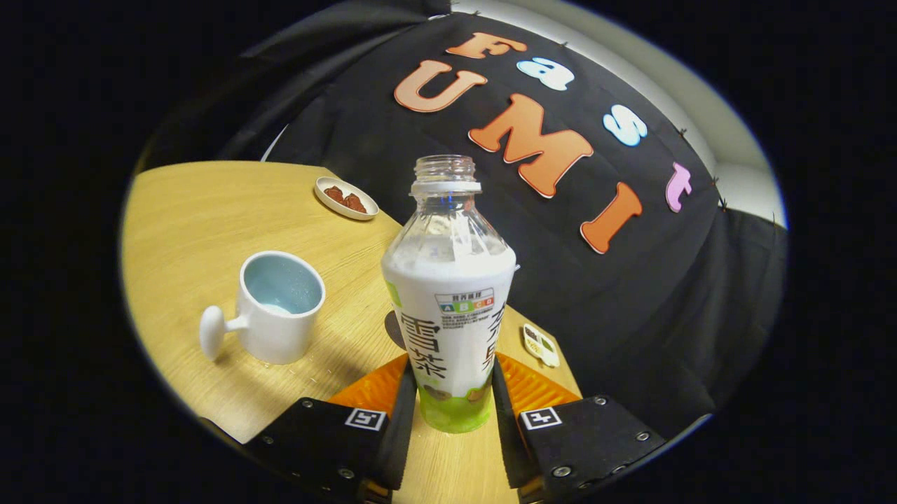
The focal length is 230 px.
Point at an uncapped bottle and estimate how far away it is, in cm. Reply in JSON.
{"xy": [448, 302], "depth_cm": 8.1}
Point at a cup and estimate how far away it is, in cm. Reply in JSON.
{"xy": [277, 304], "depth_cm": 19.4}
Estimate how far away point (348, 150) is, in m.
0.723
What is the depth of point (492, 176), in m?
0.672
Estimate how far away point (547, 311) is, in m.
0.770
